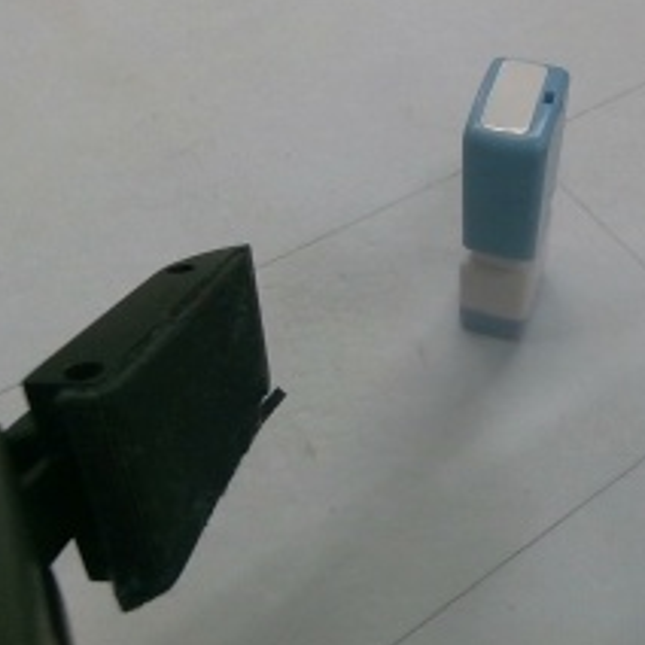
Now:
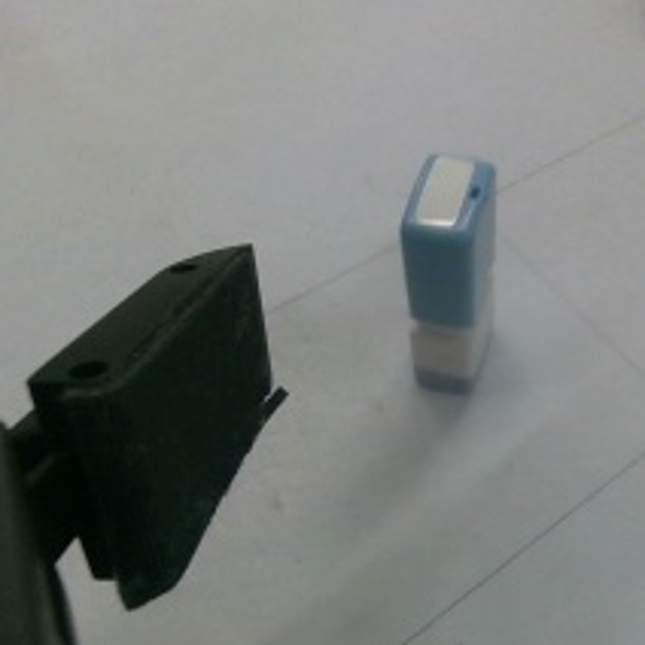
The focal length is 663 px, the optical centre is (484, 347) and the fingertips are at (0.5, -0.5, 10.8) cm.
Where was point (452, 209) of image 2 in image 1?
[523, 115]
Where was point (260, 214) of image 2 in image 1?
[291, 145]
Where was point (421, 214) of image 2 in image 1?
[487, 121]
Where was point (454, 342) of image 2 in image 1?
[511, 276]
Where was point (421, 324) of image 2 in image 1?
[474, 255]
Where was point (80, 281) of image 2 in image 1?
[99, 209]
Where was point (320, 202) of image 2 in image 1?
[357, 133]
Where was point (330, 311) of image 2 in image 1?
[367, 248]
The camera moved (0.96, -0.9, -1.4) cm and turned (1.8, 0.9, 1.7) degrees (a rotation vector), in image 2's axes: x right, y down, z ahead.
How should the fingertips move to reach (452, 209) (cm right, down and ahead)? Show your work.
Match in image 1: (523, 115)
Lens distortion: small
With the camera's turn undone = (523, 115) rotated by (-1.8, -0.9, -1.7) degrees = (506, 137)
Parallax in y = 137 - 209 = -72 px
Pixels from centre = 137 - 347 = -210 px
Depth = (focal length * move down - pixels from centre * move ahead) / parallax = (663 * (-0.9) - (-210) * (-1.4)) / (-72) = (-596.7 - 294) / (-72) = -890.7 / (-72) = 12.4 cm
Right of the camera = (x - centre x) * depth / focal length = (452 - 484) * 12.4 / 663 = -0.6 cm
Down from the camera = (y - centre y) * depth / focal length = (209 - 347) * 12.4 / 663 = -2.6 cm
Offset = (right, down, depth) - fingertips = (-0.6, -2.6, 12.4) - (0.5, -0.5, 10.8) = (-1.1, -2.1, 1.6) cm
Would the fingertips close on that exact spot? no
